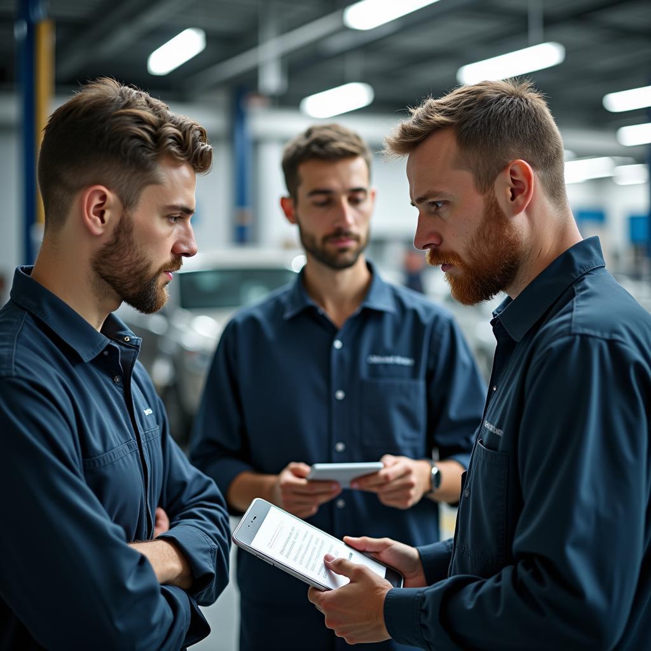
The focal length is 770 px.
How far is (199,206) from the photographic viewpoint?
649 inches

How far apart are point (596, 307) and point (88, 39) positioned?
1289 centimetres

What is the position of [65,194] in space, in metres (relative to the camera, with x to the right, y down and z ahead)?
(-0.51, -0.26, 1.51)

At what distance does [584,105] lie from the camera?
19.5m

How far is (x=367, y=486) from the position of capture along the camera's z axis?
2176mm

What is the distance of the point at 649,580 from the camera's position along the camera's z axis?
50.9 inches

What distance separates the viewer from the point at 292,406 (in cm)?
239

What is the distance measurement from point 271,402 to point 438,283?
14706mm

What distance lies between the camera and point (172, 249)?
1.65 meters

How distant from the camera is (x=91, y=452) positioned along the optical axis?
145 centimetres

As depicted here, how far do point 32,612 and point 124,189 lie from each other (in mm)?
790

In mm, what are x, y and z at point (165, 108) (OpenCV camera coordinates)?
(-338, -459, 1626)

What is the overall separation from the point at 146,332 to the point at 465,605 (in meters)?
6.86

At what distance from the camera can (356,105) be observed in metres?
12.7

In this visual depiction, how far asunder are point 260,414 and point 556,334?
4.19 ft

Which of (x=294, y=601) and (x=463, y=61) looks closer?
(x=294, y=601)

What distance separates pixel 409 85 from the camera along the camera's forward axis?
1730 cm

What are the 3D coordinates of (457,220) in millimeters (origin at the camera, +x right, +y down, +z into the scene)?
(266, -212, 1553)

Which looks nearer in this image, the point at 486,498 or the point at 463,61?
the point at 486,498

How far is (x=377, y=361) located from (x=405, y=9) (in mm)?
6526

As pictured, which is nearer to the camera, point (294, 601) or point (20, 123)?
point (294, 601)

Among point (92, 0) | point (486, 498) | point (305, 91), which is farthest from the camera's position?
point (305, 91)

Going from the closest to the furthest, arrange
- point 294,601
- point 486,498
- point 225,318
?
point 486,498 < point 294,601 < point 225,318
